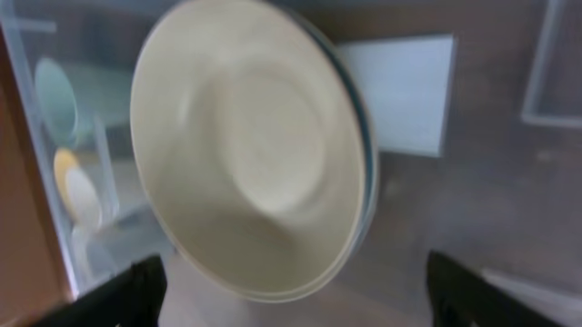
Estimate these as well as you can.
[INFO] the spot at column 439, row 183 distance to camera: 197 millimetres
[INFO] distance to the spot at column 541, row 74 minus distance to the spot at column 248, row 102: -87 millimetres
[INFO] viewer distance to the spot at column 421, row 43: 181 millimetres
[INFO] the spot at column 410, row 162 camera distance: 203 millimetres
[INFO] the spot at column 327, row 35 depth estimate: 211 millimetres
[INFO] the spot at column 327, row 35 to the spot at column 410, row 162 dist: 107 millimetres
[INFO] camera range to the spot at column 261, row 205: 258 millimetres
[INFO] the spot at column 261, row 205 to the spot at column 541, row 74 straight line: 207 millimetres
